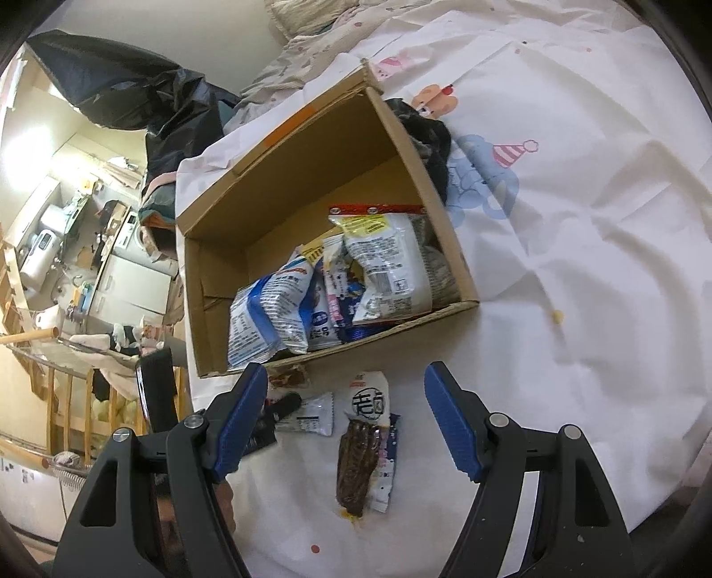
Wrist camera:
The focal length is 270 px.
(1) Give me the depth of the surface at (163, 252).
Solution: 61.1 cm
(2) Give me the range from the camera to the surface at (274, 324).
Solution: 23.0 cm
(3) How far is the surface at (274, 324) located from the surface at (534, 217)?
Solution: 24.3 cm
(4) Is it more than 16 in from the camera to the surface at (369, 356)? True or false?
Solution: False
